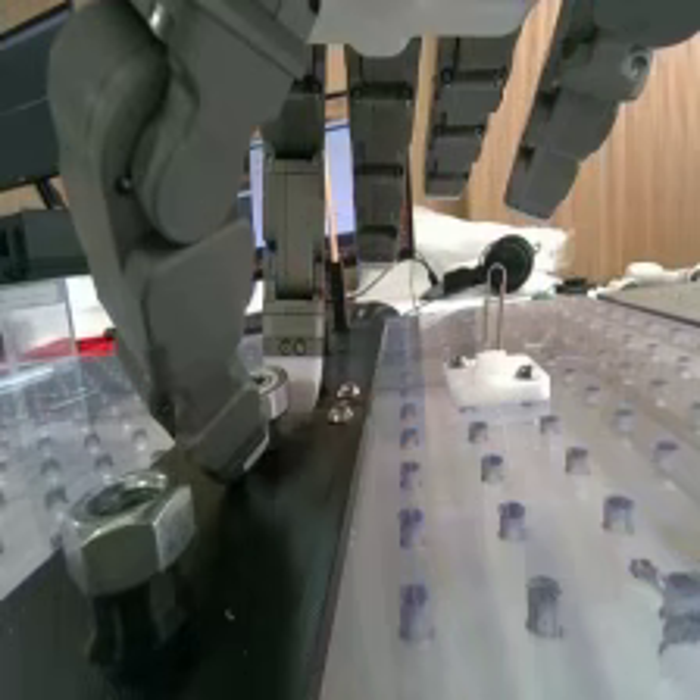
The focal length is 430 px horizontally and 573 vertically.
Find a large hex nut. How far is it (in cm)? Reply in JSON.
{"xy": [135, 529], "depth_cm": 6.8}
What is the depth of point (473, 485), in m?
0.12
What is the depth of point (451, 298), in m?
0.96
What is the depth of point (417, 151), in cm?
255.5
